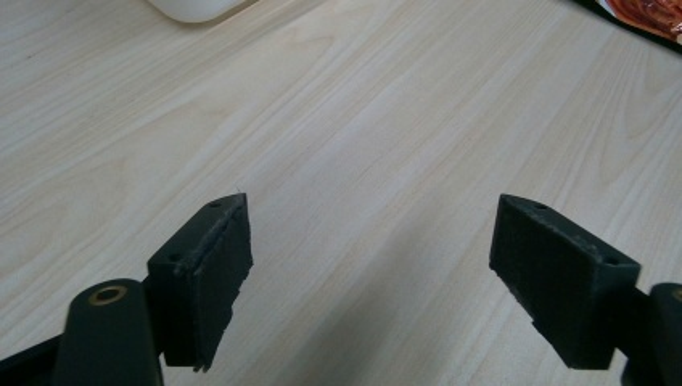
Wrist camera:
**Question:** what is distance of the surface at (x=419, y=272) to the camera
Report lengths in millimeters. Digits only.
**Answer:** 150

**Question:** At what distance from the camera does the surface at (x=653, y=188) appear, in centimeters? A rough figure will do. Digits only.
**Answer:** 18

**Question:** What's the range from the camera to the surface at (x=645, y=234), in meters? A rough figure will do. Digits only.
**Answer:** 0.16

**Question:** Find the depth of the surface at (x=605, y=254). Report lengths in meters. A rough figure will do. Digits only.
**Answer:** 0.07

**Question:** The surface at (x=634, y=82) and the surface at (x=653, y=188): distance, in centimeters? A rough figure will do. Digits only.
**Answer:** 7

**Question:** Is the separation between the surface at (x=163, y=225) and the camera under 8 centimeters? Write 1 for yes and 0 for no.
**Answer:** 0

